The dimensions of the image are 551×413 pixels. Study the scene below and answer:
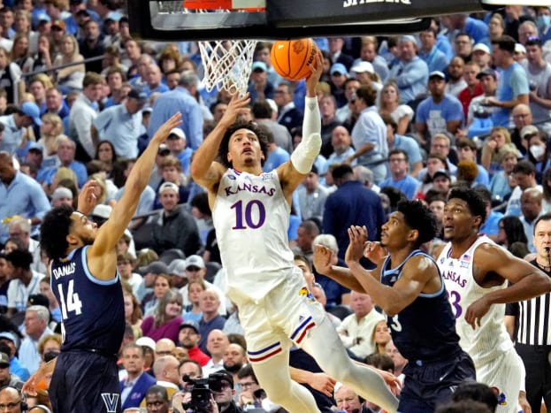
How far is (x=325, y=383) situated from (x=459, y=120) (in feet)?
38.4

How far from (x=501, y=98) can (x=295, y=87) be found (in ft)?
14.3

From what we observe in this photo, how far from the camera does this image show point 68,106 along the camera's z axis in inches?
1234

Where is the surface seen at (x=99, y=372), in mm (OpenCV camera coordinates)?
(-1177, 1111, 14140)

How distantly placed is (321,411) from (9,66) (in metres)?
17.1

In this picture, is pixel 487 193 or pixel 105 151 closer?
pixel 487 193

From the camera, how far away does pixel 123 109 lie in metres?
29.1

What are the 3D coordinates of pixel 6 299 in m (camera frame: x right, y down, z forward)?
(-3.04, 1.05, 23.90)

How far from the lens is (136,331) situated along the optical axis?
21.8m

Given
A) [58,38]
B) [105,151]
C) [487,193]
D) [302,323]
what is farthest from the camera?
[58,38]

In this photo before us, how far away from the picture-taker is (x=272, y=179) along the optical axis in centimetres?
1514

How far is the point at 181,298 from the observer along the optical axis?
22.0m

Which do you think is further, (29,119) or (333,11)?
(29,119)

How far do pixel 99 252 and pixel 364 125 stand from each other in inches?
492

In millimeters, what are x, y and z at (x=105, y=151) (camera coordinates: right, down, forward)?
(-2253, -727, 28059)

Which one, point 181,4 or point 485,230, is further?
point 485,230

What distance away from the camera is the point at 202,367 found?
20.3 meters

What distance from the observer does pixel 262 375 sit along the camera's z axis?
585 inches

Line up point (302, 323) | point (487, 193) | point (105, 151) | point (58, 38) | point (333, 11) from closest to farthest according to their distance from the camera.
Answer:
point (333, 11) < point (302, 323) < point (487, 193) < point (105, 151) < point (58, 38)

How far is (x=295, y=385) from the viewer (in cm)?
1491

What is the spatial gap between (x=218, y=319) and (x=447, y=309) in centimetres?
805

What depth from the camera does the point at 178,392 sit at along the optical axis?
56.4 ft

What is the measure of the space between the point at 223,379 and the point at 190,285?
6167 millimetres
